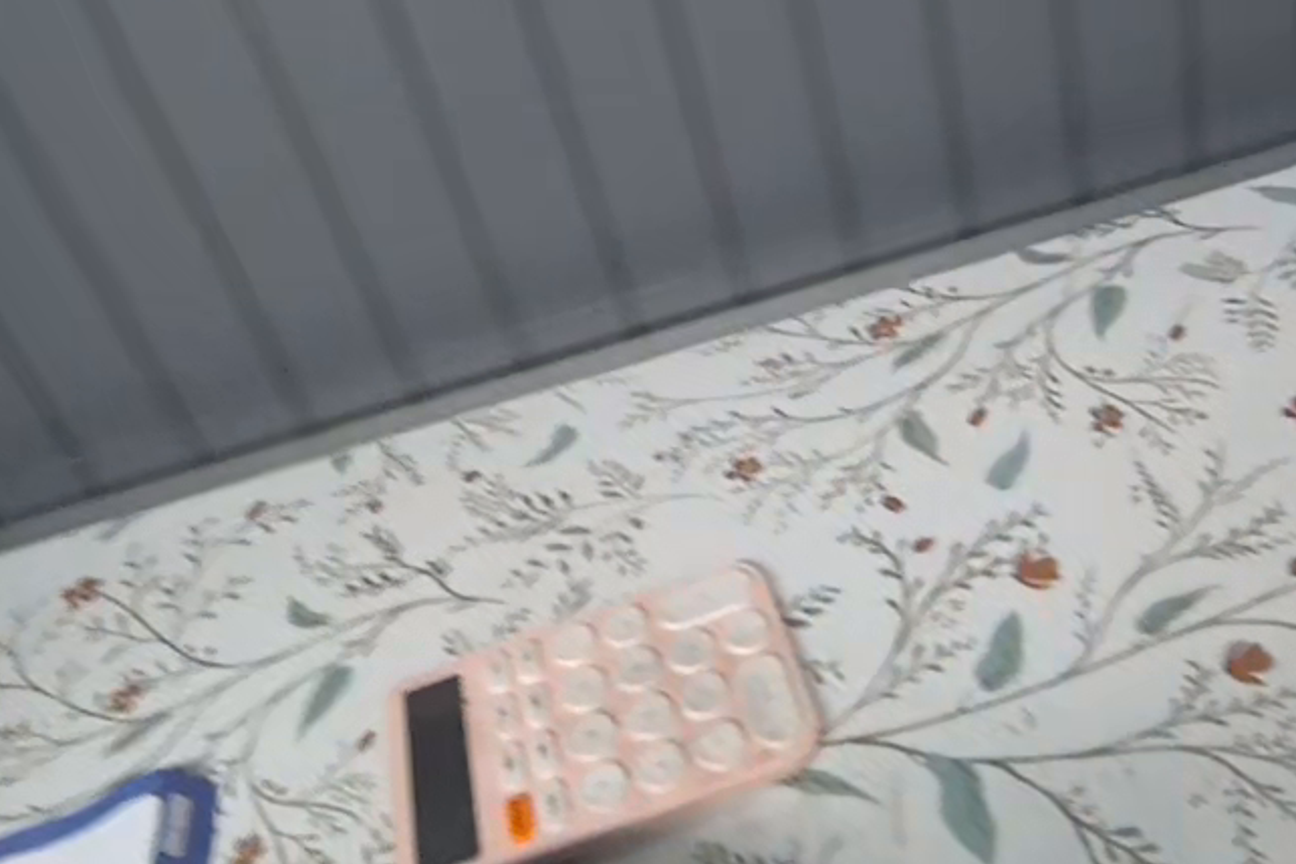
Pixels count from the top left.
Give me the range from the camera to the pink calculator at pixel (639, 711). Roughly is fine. I'd say 46 cm.
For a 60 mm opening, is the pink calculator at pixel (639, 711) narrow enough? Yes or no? No
